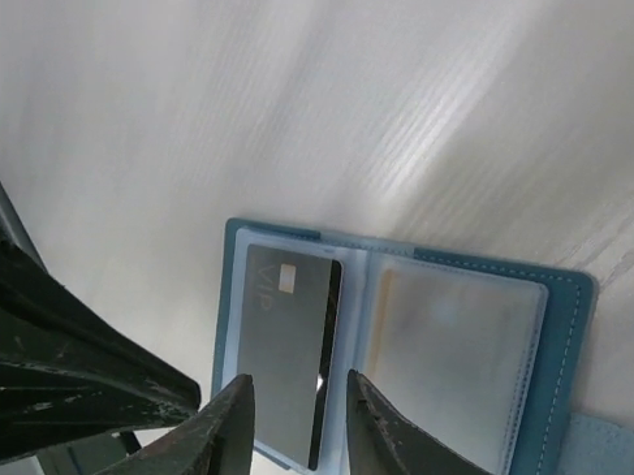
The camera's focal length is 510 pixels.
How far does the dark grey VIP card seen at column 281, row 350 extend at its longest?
0.086 m
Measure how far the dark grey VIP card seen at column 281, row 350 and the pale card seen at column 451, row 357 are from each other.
0.076 m
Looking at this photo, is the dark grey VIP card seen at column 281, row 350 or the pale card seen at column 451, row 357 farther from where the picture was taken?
The dark grey VIP card
